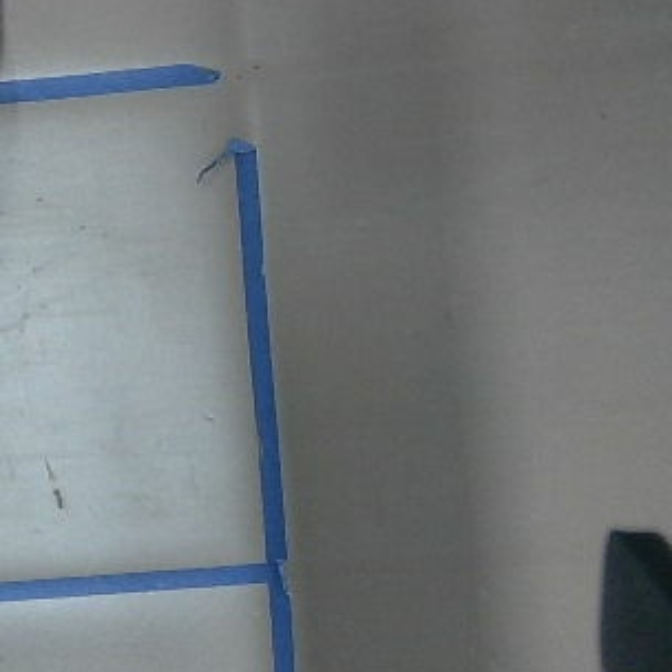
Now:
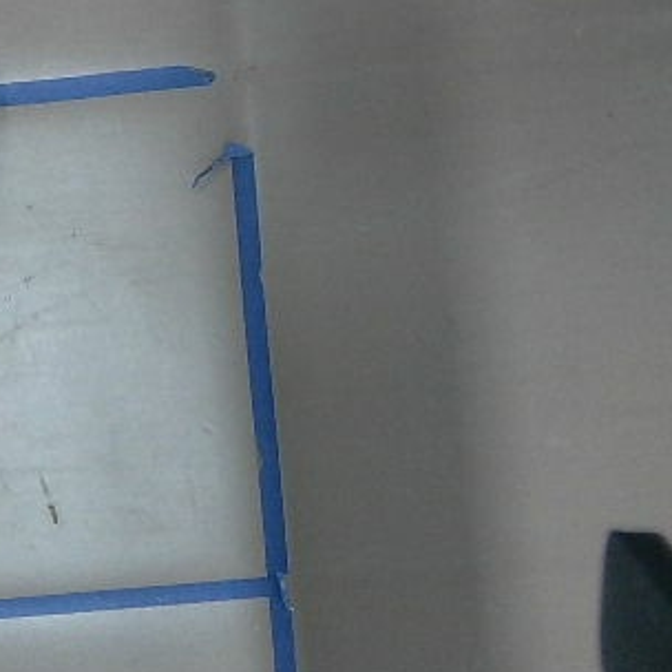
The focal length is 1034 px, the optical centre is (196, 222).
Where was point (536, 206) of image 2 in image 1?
[530, 203]
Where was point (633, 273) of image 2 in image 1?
[624, 269]
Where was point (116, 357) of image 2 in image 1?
[121, 346]
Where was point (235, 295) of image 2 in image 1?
[237, 287]
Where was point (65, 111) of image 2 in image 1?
[74, 107]
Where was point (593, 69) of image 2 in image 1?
[586, 71]
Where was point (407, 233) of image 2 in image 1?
[405, 228]
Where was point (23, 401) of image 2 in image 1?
[30, 388]
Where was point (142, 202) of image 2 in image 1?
[148, 195]
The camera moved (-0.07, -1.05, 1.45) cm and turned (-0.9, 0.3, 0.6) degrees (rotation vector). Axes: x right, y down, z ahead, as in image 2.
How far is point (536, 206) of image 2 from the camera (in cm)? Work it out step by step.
Match in image 1: (530, 203)
Lens distortion: small
Without the rotation = (530, 203) rotated by (0.9, -0.3, -0.6) degrees = (524, 183)
Parallax in y = 183 - 206 = -23 px
Pixels from centre = 183 - 222 = -39 px
Depth = (focal length * move down - pixels from centre * move ahead) / parallax = (1034 * (-1.05) - (-39) * 1.45) / (-23) = (-1085.7 - (-56.55)) / (-23) = -1029.15 / (-23) = 44.7 cm
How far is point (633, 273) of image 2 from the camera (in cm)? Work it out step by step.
Match in image 1: (624, 269)
Lens distortion: small
Without the rotation = (624, 269) rotated by (0.9, -0.3, -0.6) degrees = (618, 248)
Parallax in y = 248 - 273 = -25 px
Pixels from centre = 248 - 222 = 26 px
Depth = (focal length * move down - pixels from centre * move ahead) / parallax = (1034 * (-1.05) - 26 * 1.45) / (-25) = (-1085.7 - 37.7) / (-25) = -1123.4 / (-25) = 44.9 cm
